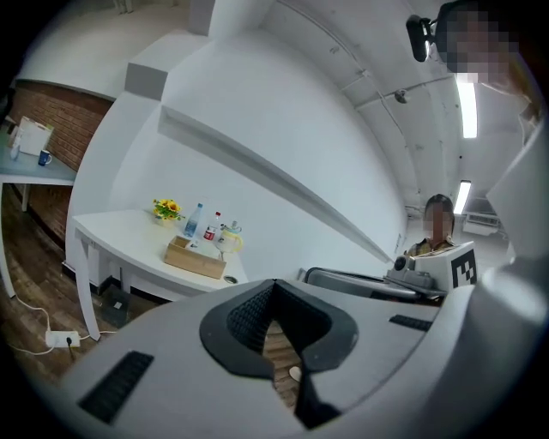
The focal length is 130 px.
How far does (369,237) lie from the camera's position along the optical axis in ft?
5.838

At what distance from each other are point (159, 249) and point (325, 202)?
1.328 metres

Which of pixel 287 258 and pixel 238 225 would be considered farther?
pixel 287 258

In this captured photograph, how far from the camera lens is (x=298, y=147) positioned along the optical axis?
101.5cm

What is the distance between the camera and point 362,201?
5.109ft

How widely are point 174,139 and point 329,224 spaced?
1735 millimetres

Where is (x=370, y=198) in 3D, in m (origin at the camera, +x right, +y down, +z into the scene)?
(1.424, -0.299, 1.666)

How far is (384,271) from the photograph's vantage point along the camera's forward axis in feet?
9.568

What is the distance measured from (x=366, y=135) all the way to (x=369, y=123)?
11.41 inches

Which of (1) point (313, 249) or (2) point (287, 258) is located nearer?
(2) point (287, 258)

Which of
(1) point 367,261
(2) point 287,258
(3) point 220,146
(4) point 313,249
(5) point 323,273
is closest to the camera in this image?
(5) point 323,273

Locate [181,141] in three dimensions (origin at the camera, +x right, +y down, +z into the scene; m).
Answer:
(-0.685, -0.573, 0.751)

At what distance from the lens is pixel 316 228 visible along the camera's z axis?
55.63 inches

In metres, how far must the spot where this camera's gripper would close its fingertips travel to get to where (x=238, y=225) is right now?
0.968

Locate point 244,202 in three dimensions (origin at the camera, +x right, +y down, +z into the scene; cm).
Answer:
(-24.5, -12.7, 102.6)

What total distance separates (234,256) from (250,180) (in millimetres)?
605

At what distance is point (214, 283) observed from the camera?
17.33 inches

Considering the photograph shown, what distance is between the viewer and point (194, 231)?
0.766m

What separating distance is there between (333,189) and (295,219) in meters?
0.504

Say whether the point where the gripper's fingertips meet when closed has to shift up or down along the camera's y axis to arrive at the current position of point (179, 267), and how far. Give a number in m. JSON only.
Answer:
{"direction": "down", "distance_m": 0.131}

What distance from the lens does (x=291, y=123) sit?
37.97 inches

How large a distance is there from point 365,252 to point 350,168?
161.9 centimetres

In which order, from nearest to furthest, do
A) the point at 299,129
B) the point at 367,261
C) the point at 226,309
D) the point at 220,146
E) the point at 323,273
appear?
the point at 226,309 < the point at 323,273 < the point at 220,146 < the point at 299,129 < the point at 367,261

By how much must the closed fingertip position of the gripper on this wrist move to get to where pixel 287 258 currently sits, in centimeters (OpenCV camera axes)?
(12.9, 35.7, 117.9)

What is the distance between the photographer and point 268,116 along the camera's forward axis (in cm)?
86.9

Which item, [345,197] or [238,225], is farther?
[345,197]

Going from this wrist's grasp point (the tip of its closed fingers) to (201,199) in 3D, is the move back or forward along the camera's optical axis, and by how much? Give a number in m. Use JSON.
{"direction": "forward", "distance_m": 0.770}
